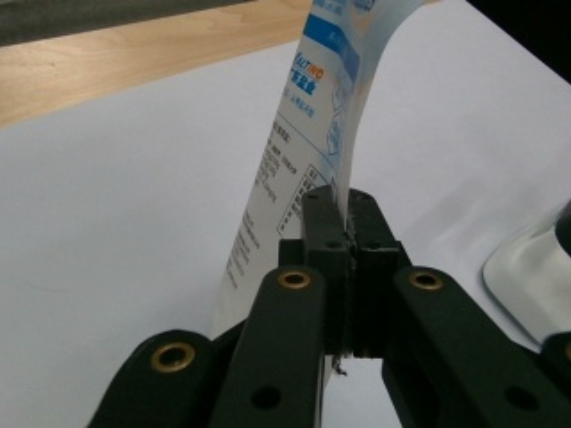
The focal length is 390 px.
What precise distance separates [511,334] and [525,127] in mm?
247

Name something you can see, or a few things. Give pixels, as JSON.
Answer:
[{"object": "bag", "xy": [320, 115]}]

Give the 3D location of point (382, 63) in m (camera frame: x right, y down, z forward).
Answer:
(0.097, -0.150, 0.383)

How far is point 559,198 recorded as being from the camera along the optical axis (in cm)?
34.8

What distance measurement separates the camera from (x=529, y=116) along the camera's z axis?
0.412 metres

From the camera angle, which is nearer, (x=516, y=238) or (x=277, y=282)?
(x=277, y=282)

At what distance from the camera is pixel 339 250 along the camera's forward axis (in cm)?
8.2

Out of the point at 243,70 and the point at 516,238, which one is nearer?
the point at 516,238

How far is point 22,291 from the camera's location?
0.185m

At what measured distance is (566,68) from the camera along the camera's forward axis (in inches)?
24.49

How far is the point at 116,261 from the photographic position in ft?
0.672

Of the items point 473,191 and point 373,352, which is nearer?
point 373,352

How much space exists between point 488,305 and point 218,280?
181 millimetres

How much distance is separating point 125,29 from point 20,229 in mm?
212

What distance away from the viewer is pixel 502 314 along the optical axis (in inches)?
10.13

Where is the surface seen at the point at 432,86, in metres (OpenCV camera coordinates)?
(0.149, -0.129, 0.387)

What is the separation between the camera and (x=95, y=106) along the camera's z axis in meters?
0.255

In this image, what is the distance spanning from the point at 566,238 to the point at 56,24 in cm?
148.6
